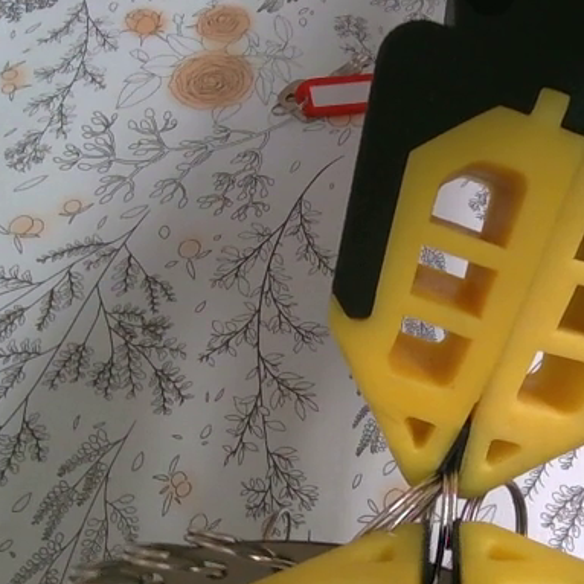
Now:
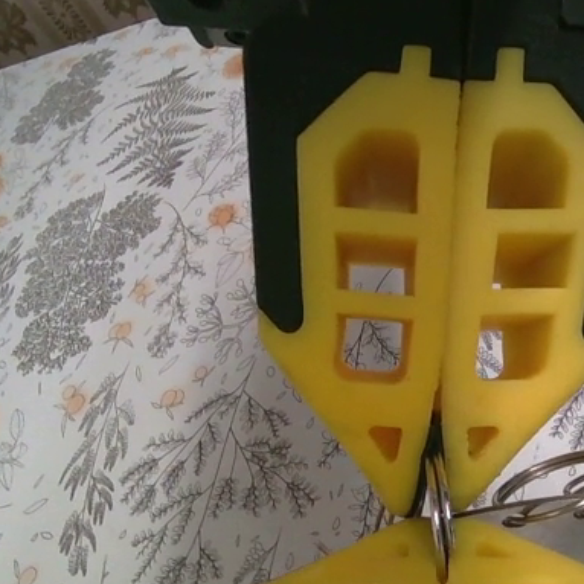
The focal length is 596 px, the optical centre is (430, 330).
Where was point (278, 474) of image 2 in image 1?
[146, 356]
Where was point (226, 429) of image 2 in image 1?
[91, 284]
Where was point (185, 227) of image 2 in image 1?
[90, 20]
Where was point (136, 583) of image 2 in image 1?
out of view
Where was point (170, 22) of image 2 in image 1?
moved
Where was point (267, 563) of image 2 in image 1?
[108, 457]
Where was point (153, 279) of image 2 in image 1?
[31, 70]
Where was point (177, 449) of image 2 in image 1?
[19, 291]
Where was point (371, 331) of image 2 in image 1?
[299, 222]
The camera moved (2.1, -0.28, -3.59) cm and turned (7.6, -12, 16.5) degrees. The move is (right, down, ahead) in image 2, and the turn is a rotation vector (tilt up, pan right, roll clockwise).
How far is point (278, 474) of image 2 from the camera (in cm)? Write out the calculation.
In image 1: (146, 356)
Lens distortion: small
Corrected for the turn = (146, 356) rotated by (-7.6, 12, -16.5) degrees = (310, 490)
Parallax in x = 310 - 278 = 32 px
Pixels from centre = 310 - 430 = -120 px
Depth = (focal length × move right - pixels from centre × move ahead) / parallax = (596 × 2.1 - (-120) × (-3.59)) / 32 = (1251.6 - 430.8) / 32 = 820.8 / 32 = 25.6 cm
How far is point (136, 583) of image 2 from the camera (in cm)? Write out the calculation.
In image 1: out of view, so can't triangulate
Estimated depth ≈ 25.4 cm
